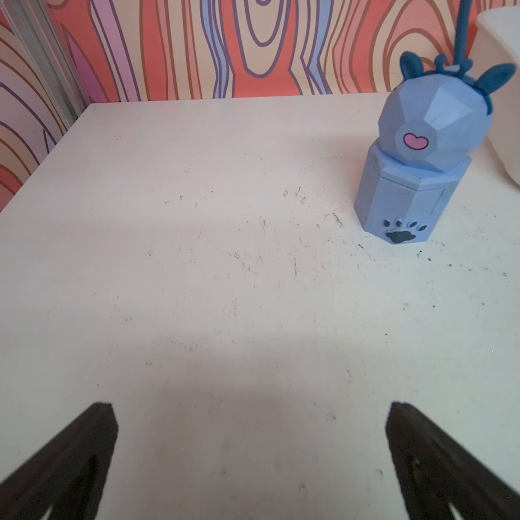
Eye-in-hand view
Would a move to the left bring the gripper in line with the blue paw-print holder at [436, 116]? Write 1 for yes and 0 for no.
0

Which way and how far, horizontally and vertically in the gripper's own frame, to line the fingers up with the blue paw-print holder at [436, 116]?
right 10.1 cm and up 8.0 cm

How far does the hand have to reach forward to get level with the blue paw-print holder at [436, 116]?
10.8 cm

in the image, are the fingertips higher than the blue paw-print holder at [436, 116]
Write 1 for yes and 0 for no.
0

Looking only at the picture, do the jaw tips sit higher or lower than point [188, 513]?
higher

